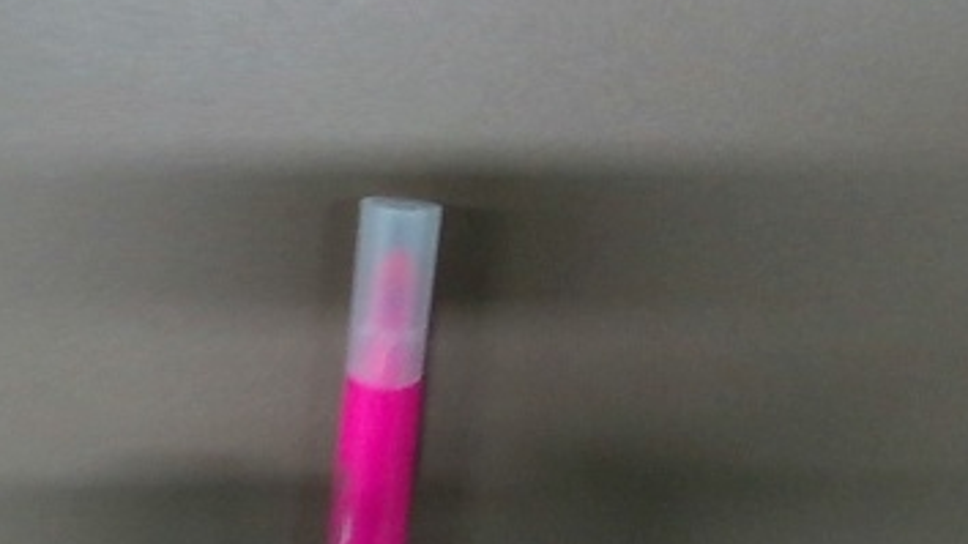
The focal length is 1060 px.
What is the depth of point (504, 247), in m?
0.22
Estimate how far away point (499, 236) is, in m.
0.22
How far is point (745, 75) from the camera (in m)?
0.21
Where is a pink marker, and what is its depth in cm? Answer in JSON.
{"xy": [378, 539], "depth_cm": 21.1}
